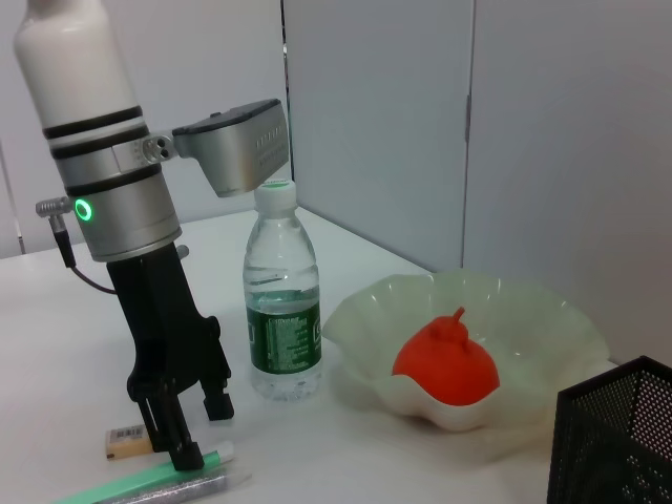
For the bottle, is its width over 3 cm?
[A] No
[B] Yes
[B]
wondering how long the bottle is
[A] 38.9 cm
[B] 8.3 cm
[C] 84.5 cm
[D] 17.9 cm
[D]
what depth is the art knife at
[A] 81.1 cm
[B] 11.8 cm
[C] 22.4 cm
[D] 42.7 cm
[D]
